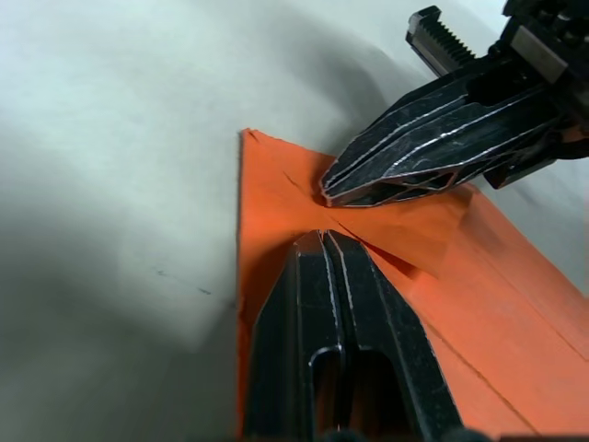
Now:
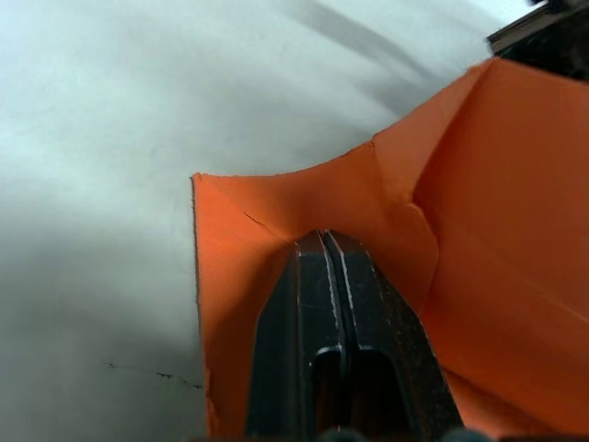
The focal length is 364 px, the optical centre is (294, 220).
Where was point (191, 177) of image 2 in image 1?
[241, 131]
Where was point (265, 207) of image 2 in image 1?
[305, 169]
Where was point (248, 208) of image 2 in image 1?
[289, 167]
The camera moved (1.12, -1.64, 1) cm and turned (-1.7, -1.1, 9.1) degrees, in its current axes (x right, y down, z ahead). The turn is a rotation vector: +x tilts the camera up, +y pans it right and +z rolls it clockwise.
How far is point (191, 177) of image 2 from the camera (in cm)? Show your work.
In image 1: (241, 131)
Lens distortion: small
Corrected for the turn = (241, 131) rotated by (1.7, 1.1, -9.1) degrees = (233, 129)
Disparity in y = 129 - 177 = -48 px
Pixels from centre = 129 - 220 = -91 px
Depth = (focal length × move down - pixels from centre × move ahead) / disparity = (364 × (-1.64) - (-91) × 1) / (-48) = (-596.96 - (-91)) / (-48) = -505.96 / (-48) = 10.5 cm
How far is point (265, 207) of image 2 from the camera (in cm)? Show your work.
In image 1: (305, 169)
Lens distortion: small
Corrected for the turn = (305, 169) rotated by (1.7, 1.1, -9.1) degrees = (303, 156)
Disparity in y = 156 - 207 = -51 px
Pixels from centre = 156 - 220 = -64 px
Depth = (focal length × move down - pixels from centre × move ahead) / disparity = (364 × (-1.64) - (-64) × 1) / (-51) = (-596.96 - (-64)) / (-51) = -532.96 / (-51) = 10.5 cm
